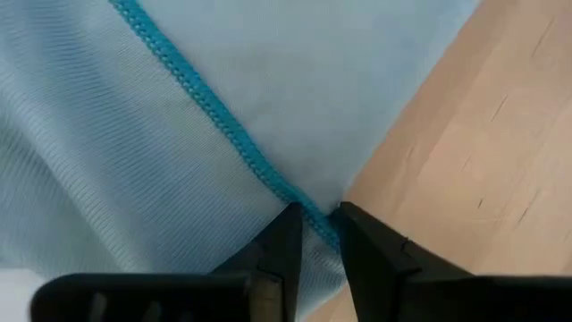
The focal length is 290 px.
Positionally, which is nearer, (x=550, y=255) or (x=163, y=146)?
(x=163, y=146)

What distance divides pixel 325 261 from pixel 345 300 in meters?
0.022

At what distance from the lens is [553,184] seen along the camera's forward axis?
13.8 centimetres

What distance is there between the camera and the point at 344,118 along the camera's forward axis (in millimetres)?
112

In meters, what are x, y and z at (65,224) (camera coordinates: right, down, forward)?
(-0.073, 0.020, 0.094)

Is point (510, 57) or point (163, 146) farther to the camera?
point (510, 57)

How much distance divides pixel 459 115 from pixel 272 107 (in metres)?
0.082

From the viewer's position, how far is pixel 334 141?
4.38 inches

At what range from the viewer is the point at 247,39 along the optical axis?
0.339 ft

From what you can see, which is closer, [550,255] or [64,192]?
[64,192]

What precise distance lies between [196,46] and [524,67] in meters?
0.143

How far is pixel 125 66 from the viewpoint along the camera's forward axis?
97mm

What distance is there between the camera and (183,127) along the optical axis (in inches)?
3.97

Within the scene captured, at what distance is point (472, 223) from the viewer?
129mm

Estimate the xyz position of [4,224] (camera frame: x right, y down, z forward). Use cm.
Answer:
(-8.9, 1.9, 8.9)

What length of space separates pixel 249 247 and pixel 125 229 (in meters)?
0.053

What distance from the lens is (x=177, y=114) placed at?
101 mm

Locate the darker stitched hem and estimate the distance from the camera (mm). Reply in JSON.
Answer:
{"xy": [219, 114], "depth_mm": 102}
